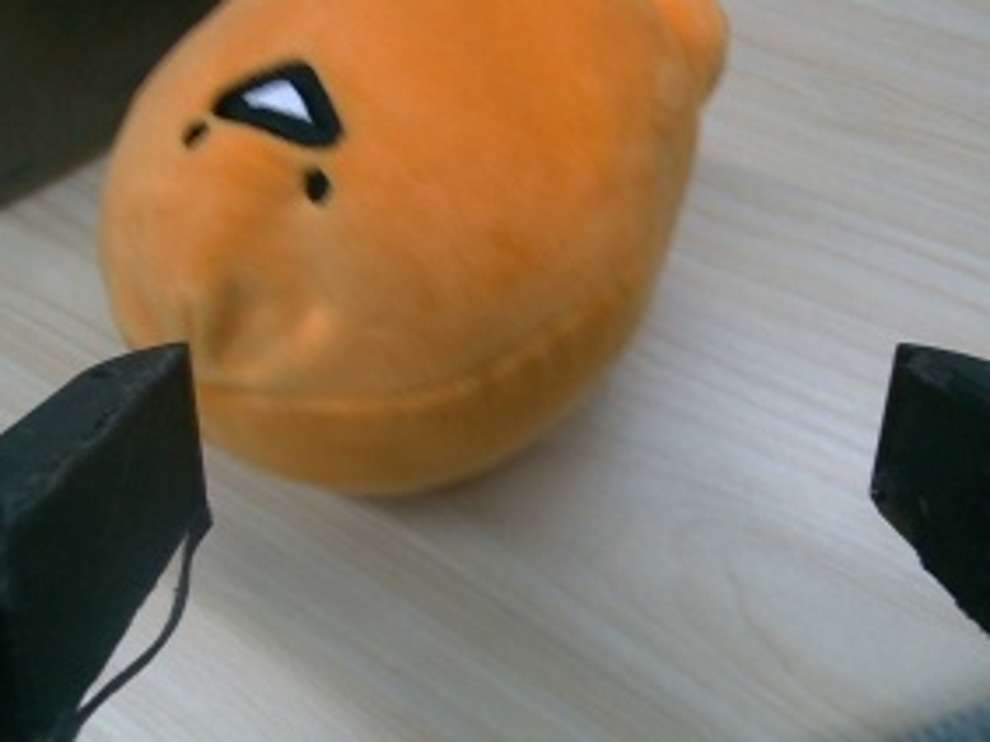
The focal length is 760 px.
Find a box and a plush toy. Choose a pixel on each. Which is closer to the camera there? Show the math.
Box: at (26, 22), depth ≈ 21.9 cm
Plush toy: at (414, 201), depth ≈ 12.7 cm
Comparison: 12.7 < 21.9
Closer: plush toy
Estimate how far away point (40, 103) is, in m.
0.240
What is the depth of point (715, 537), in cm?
19.1
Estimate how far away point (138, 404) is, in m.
0.076
